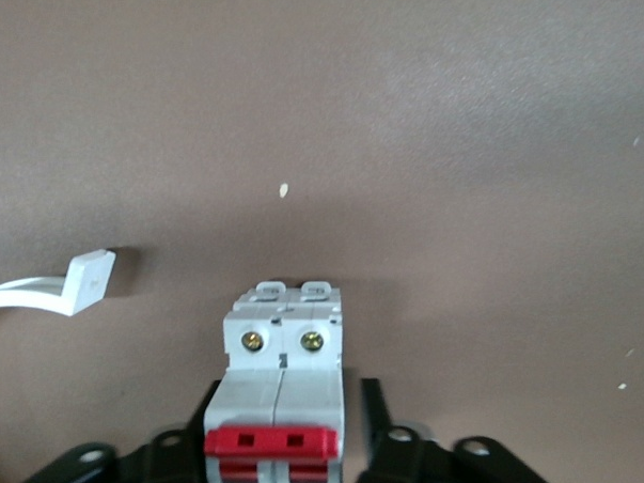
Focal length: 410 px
the circuit breaker near x=281, y=391 distance from viewpoint: 11 centimeters
the spot at x=598, y=252 z distance from camera: 16 centimeters
the spot at x=415, y=44 range from camera: 15 centimeters
estimated depth of the spot at x=32, y=72: 15 centimeters
farther from viewpoint the spot at x=326, y=26 vs the spot at x=231, y=426: the spot at x=326, y=26
direct distance the spot at x=32, y=72–the circuit breaker near x=281, y=391: 15 centimeters
